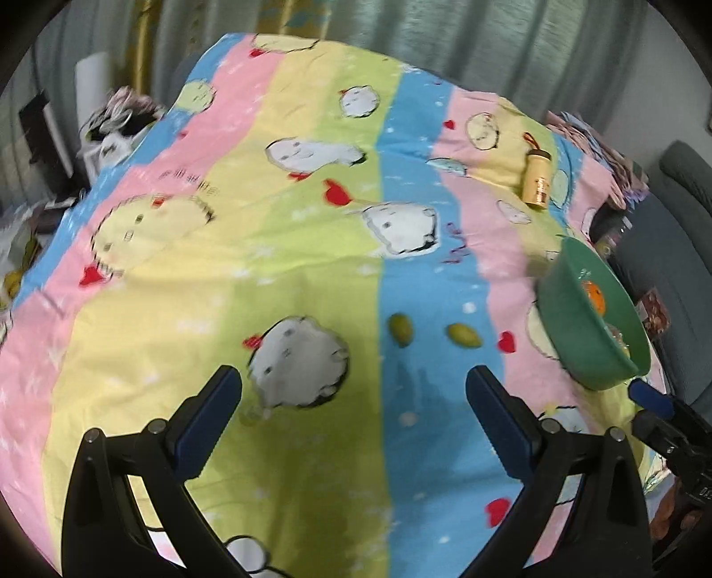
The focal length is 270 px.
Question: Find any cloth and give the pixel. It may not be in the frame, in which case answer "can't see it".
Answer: (289,249)

